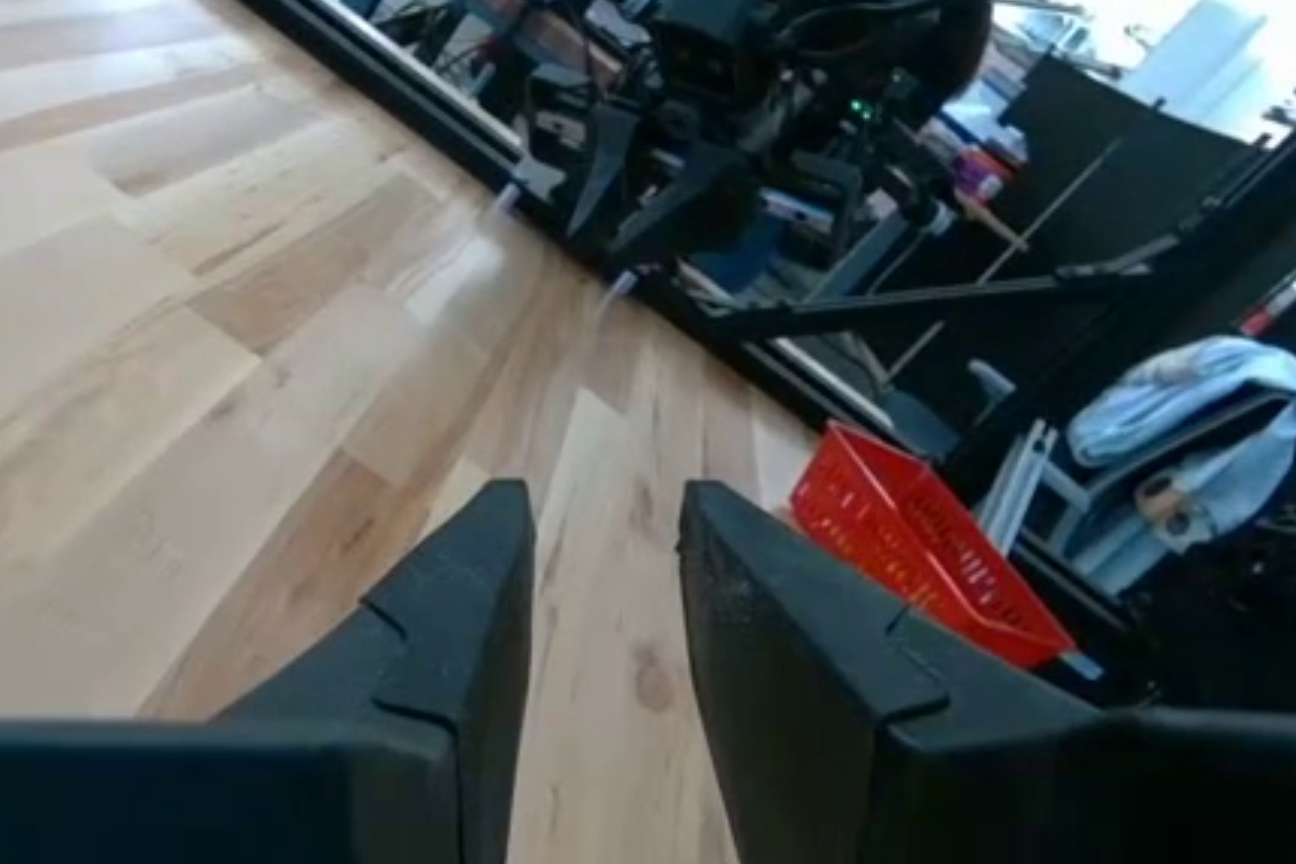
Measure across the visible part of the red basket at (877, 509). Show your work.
Physical size ≈ 16.7 cm
Opposite edges: (810, 463), (1061, 626)
Size in pixels = √((1061 - 810)² + (626 - 463)²) = 299 px
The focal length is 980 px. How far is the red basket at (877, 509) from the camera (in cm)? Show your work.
Distance from the camera = focal length × physical size / size in pixels = 980 × 16.7 / 299 = 54.7 cm
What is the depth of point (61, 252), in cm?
36.3
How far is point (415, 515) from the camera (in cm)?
37.1
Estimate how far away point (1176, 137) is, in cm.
334.0
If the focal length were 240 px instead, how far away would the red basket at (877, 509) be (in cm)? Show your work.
Distance from the camera = focal length × physical size / size in pixels = 240 × 16.7 / 299 = 13.4 cm
